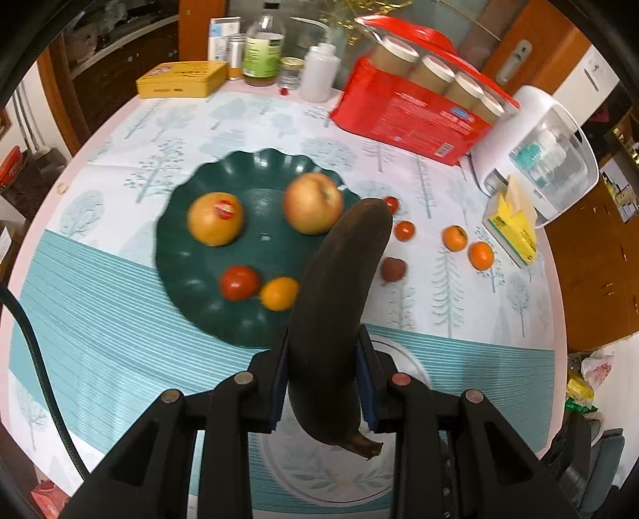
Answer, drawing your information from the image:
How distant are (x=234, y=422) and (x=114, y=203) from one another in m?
0.332

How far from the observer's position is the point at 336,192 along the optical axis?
24.9 centimetres

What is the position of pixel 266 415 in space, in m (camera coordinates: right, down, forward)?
(-0.016, 0.045, 0.065)

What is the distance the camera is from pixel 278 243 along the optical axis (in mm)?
263

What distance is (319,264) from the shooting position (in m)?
0.105

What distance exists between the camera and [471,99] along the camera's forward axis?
26.5 centimetres

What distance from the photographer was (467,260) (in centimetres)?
33.9

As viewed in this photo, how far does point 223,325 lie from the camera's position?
205 millimetres

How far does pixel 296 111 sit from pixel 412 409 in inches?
18.32

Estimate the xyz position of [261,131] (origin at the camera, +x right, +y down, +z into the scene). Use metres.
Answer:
(-0.089, -0.219, 0.336)

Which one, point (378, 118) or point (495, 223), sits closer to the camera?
point (378, 118)

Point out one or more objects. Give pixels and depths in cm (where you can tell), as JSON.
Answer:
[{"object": "apple", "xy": [314, 208], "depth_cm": 23.1}, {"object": "small orange", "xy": [280, 294], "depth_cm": 21.7}, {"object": "green scalloped plate", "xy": [188, 256], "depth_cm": 22.9}, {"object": "tomato", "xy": [239, 282], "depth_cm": 21.2}, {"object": "yellow tin", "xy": [182, 79]}, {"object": "blackened banana", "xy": [340, 296], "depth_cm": 10.2}]

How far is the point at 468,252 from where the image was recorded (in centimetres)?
34.6

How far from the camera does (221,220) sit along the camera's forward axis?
0.695ft

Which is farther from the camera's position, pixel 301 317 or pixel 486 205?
pixel 486 205

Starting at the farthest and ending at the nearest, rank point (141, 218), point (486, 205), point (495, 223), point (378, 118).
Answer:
point (486, 205), point (495, 223), point (378, 118), point (141, 218)

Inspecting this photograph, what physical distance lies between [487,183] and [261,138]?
45.7 cm

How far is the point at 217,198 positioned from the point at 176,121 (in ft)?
0.833
